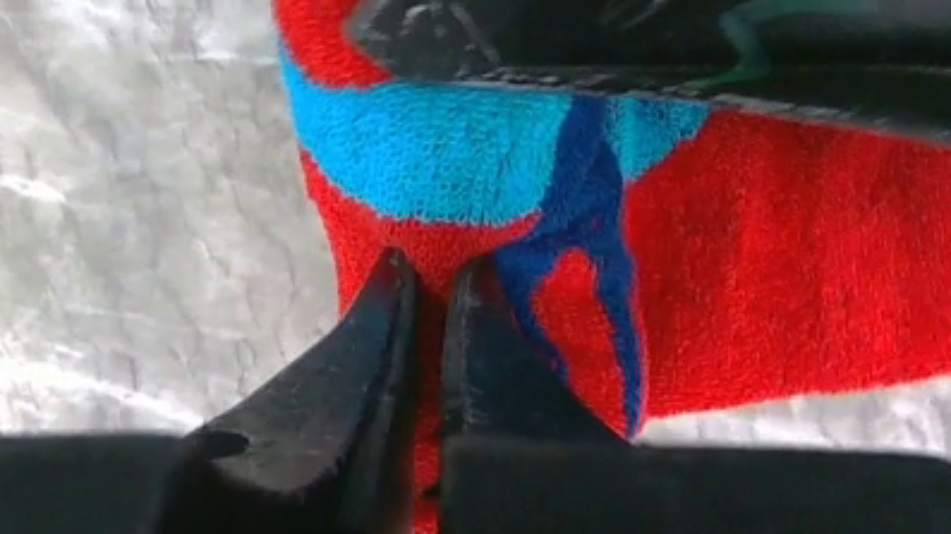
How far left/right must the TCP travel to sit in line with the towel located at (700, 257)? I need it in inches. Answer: Right by 1.8 inches
